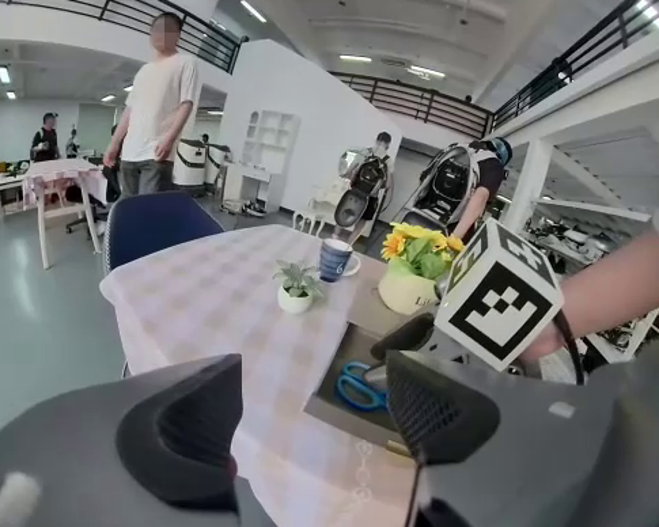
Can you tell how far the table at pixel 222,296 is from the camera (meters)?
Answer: 0.329m
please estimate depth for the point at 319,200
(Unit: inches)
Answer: 133.9in
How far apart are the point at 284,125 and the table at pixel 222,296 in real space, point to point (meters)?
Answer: 3.887m
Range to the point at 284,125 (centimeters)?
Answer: 319.7cm
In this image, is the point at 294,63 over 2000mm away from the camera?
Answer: yes
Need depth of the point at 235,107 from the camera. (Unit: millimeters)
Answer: 3393mm
